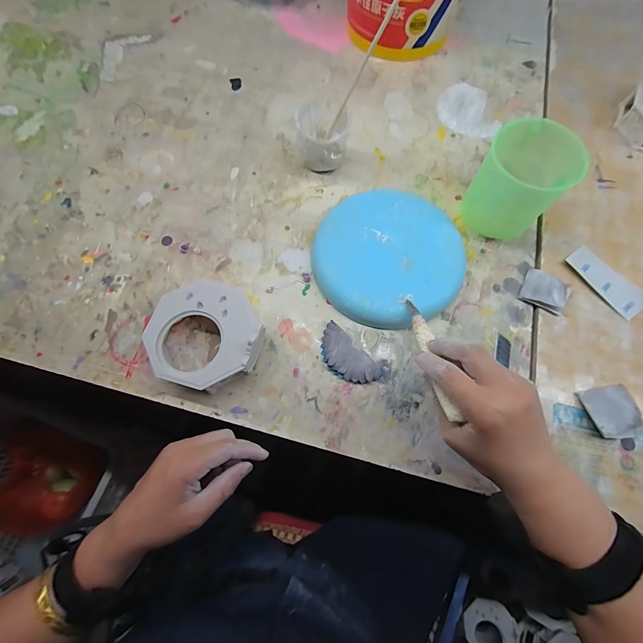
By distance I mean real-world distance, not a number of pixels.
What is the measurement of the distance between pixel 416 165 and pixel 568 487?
0.413 m

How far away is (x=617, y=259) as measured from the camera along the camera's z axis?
15.67 inches

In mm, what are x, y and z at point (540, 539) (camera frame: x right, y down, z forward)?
(160, 159, 229)

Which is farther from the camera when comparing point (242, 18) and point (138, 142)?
point (242, 18)

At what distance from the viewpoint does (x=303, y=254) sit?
403 millimetres

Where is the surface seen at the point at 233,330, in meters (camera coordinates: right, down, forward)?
(-0.092, 0.009, 0.330)

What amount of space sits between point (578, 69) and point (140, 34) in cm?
74.7

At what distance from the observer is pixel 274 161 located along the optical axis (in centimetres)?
45.5

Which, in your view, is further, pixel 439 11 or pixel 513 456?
pixel 439 11

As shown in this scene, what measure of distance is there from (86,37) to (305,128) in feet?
1.592

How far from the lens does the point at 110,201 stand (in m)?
0.432

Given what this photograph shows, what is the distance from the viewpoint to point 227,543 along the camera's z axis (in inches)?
17.20

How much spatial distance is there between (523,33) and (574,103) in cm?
17.3

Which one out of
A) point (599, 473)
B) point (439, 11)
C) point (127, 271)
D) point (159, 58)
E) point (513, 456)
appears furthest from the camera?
point (159, 58)

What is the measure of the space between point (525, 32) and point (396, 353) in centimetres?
62.3

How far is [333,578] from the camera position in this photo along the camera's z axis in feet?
1.338

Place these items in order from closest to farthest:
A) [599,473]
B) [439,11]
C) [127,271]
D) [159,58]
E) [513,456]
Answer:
1. [513,456]
2. [599,473]
3. [127,271]
4. [439,11]
5. [159,58]

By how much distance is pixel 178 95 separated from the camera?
494 millimetres

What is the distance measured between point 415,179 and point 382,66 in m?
0.236

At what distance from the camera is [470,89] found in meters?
0.495

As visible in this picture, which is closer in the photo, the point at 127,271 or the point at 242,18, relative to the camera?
the point at 127,271

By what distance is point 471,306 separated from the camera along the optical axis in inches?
14.93

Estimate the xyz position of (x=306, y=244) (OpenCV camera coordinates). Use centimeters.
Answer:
(-1.9, -10.0, 40.8)
